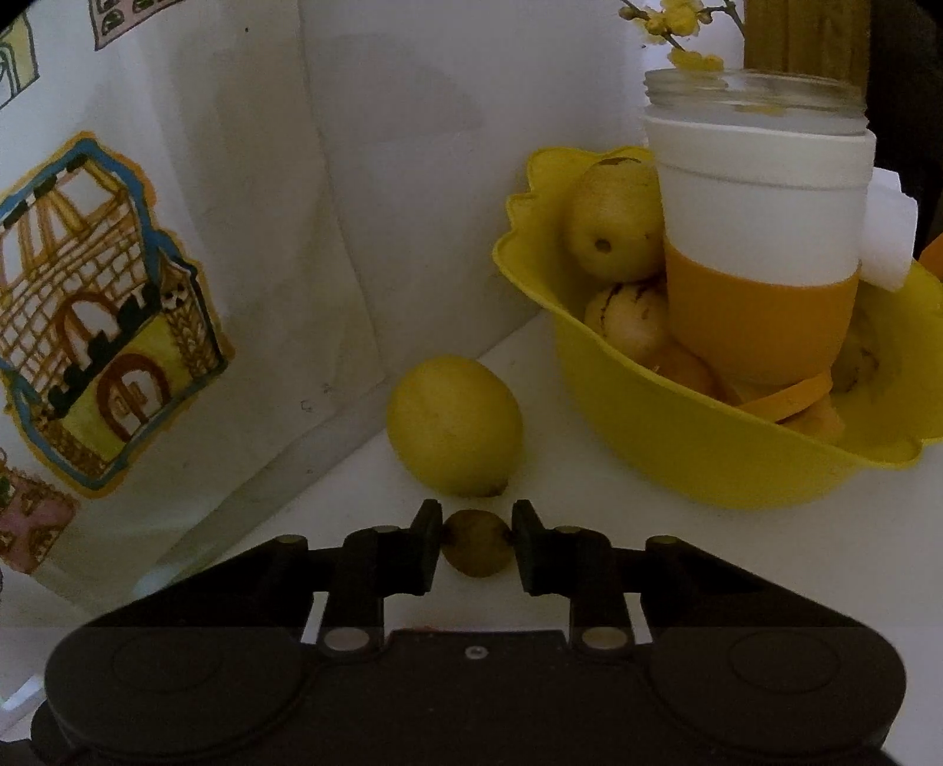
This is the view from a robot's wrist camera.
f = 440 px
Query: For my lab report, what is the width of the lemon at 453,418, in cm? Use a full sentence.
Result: The lemon at 453,418 is roughly 5.5 centimeters across.
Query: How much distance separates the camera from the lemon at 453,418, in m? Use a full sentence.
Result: The camera sees the lemon at 453,418 at a depth of 0.166 meters.
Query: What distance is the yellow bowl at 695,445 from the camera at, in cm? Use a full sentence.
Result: Seen from the camera, the yellow bowl at 695,445 lies at a depth of 12.6 centimeters.
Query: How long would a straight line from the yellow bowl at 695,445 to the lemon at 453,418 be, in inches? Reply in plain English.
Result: Straight-line distance, the yellow bowl at 695,445 to the lemon at 453,418: 3.4 inches.
